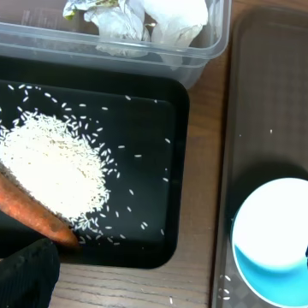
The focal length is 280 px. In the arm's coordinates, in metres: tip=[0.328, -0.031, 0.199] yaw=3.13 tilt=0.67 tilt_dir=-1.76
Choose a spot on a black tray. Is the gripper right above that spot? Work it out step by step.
Black tray: pixel (145, 197)
Where the gripper would land: (152, 224)
Gap right in the image ~ -0.009 m
Gap up in the image ~ 0.029 m
Image right, in the arm's axes = (cos(yaw), sin(yaw)) = (cos(3.13), sin(3.13)) = (-1.000, 0.012)
Image up, in the arm's axes = (-sin(yaw), cos(yaw)) = (-0.012, -1.000)
Move = gap right * image right + gap up * image up = -0.009 * (-1.000, 0.012) + 0.029 * (-0.012, -1.000) = (0.009, -0.029) m
Target = tip + move = (0.328, -0.031) + (0.009, -0.029) = (0.337, -0.060) m
Length of the move = sqrt(0.009**2 + (-0.029)**2) = 0.030 m
Lined up (within 0.02 m)? 0.030 >= 0.02, so no
